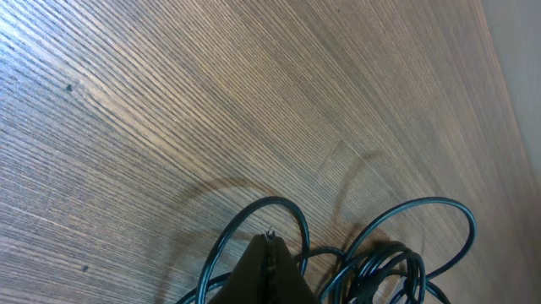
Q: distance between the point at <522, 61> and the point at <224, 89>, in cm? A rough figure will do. I get 46 cm.
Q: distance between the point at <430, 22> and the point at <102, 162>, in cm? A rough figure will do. I get 33 cm.
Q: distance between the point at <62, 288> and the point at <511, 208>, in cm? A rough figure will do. I get 65 cm.
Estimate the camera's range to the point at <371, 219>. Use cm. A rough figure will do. Roughly 27 cm.
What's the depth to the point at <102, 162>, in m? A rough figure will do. Roughly 0.14 m.
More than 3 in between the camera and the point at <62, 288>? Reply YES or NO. YES
